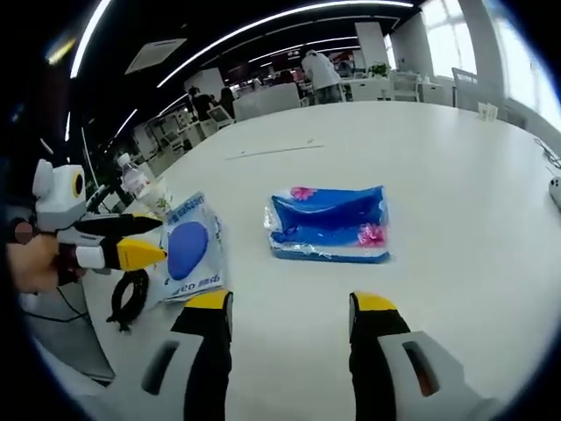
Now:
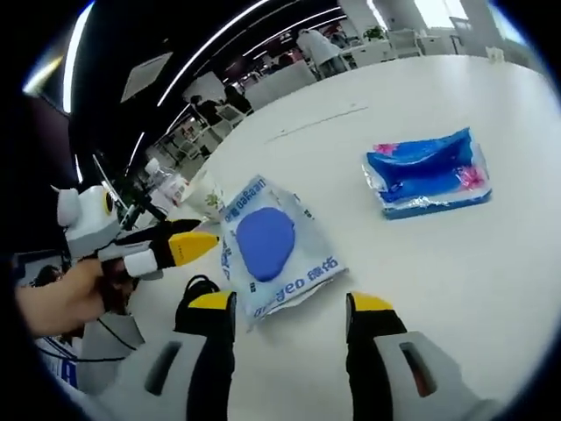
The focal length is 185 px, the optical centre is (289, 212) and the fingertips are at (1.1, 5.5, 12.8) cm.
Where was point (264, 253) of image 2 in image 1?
[182, 258]
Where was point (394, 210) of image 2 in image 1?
[280, 250]
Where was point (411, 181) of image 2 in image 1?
[308, 228]
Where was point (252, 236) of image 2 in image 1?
[179, 242]
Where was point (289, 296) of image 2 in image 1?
[181, 293]
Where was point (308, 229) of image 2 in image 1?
[215, 248]
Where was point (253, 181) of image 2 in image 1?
[195, 196]
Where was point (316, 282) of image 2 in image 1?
[201, 289]
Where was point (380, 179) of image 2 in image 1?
[278, 220]
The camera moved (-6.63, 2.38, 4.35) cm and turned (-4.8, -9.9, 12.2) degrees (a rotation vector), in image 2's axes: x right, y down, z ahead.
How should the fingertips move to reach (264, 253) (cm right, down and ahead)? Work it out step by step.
Match in image 1: (182, 258)
Lens distortion: too large to triangulate
Estimated depth: about 20.1 cm
Right of the camera = (x - centre x) * depth / focal length = (264 - 289) * 20.1 / 185 = -2.7 cm
Down from the camera = (y - centre y) * depth / focal length = (253 - 212) * 20.1 / 185 = 4.5 cm
Offset = (right, down, depth) - fingertips = (-2.7, 4.5, 20.1) - (1.1, 5.5, 12.8) = (-3.8, -1.0, 7.3) cm
Between the fingers? no
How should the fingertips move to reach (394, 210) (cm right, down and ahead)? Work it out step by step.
Match in image 1: (280, 250)
Lens distortion: too large to triangulate
Estimated depth: about 15.4 cm
Right of the camera: about 9.8 cm
Down from the camera: about -0.2 cm
Offset = (right, down, depth) - fingertips = (9.8, -0.2, 15.4) - (1.1, 5.5, 12.8) = (8.7, -5.7, 2.6) cm
Between the fingers? no
